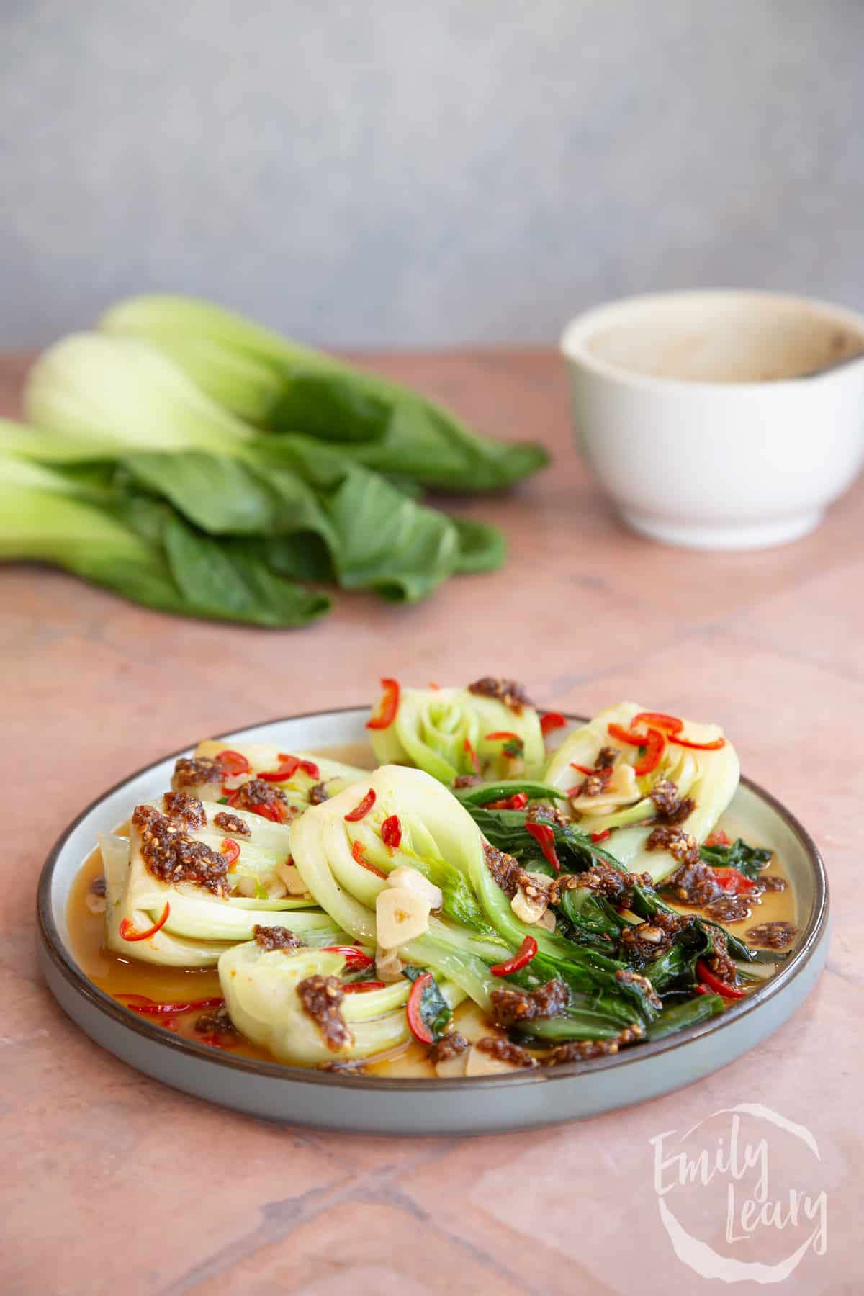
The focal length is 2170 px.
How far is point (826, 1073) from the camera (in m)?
0.70
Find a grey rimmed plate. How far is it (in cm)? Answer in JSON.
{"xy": [420, 1096], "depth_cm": 64.4}
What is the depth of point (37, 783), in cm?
91.0
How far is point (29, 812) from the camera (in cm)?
88.5
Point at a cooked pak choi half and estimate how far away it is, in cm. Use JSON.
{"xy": [444, 900], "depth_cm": 71.2}
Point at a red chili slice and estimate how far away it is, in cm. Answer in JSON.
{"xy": [165, 1007], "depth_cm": 69.7}
